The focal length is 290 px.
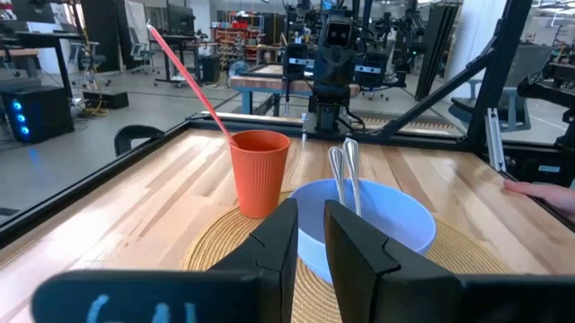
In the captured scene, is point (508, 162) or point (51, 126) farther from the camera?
point (51, 126)

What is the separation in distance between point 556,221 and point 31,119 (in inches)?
162.27

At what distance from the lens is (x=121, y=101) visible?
446.9cm

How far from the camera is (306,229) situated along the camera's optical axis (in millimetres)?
346

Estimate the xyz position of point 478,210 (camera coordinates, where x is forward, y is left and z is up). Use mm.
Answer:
(474, -311, -76)

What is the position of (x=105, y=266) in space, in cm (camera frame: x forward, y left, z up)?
(32.7, 20.8, -11.6)

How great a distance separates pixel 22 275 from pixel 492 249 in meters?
0.563

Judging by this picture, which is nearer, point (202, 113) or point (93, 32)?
point (202, 113)

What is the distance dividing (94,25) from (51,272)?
221.29 inches

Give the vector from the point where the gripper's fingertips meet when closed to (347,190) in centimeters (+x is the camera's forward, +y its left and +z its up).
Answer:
(27.5, -6.6, -1.6)

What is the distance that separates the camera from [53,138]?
3.246 m

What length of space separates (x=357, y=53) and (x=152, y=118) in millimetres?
4032

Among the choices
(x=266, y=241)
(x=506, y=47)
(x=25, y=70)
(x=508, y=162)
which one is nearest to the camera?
(x=266, y=241)

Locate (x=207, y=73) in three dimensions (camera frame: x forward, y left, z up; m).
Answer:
(5.313, 1.491, 1.675)

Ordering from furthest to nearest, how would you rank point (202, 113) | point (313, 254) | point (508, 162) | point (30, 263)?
1. point (202, 113)
2. point (508, 162)
3. point (30, 263)
4. point (313, 254)

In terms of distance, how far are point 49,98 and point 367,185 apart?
3.995 meters

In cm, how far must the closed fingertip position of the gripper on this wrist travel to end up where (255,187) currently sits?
29.3

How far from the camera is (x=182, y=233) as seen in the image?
1.273ft

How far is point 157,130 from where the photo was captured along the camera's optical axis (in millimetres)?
676

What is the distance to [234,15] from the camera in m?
4.986

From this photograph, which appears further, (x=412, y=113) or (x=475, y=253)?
(x=412, y=113)

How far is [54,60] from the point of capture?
12.693 ft

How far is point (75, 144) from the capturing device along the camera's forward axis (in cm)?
309.6

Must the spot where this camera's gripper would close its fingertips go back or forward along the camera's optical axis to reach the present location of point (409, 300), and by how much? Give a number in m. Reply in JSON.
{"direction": "back", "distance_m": 0.062}

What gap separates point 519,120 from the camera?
8.392ft

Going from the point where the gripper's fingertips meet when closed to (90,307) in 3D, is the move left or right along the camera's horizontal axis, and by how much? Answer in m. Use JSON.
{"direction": "left", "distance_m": 0.035}

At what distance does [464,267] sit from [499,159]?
417 mm
